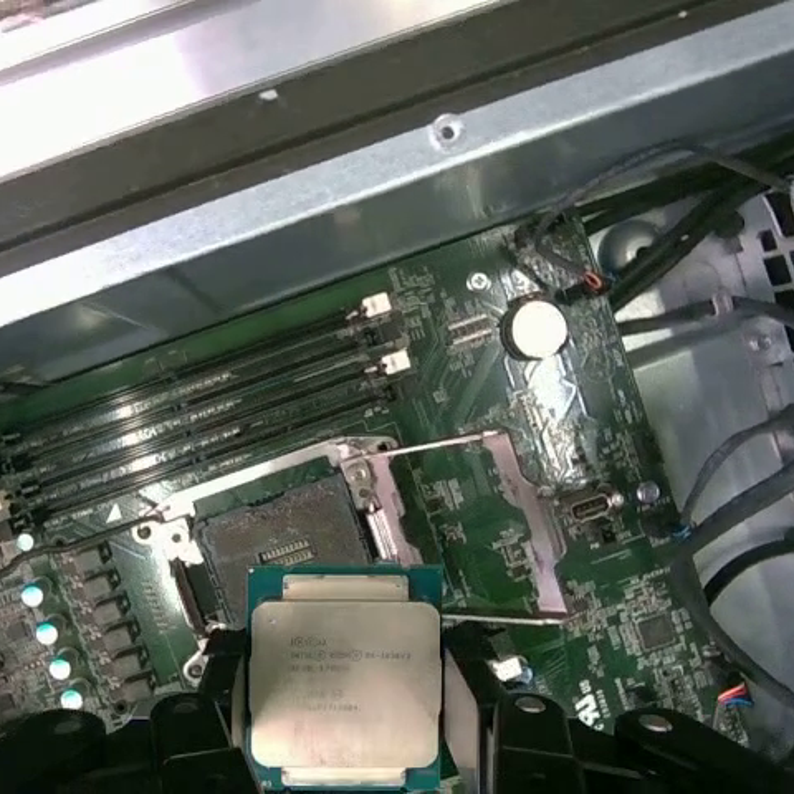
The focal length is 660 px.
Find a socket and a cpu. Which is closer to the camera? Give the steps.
Socket: at (275, 543), depth ≈ 24.4 cm
Cpu: at (344, 682), depth ≈ 14.1 cm
Depths: 14.1 < 24.4
Answer: cpu
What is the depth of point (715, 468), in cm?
23.7
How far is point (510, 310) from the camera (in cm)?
24.1
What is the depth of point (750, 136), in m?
0.23
